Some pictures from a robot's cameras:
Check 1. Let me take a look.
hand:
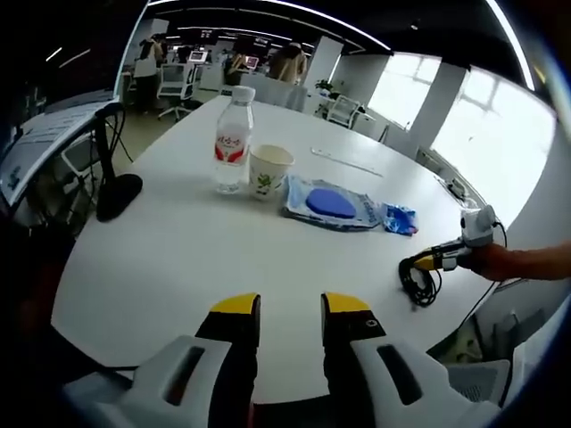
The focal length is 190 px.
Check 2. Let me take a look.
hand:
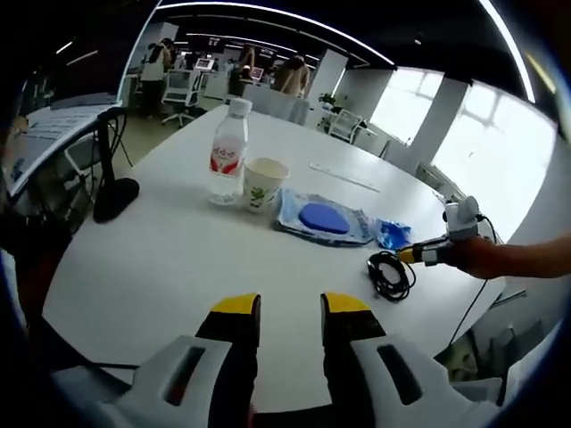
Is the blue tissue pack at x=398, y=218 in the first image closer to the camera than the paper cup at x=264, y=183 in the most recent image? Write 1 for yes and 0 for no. 0
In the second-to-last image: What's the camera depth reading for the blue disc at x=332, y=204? 364mm
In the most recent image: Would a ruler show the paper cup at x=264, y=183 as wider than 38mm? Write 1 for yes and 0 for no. 1
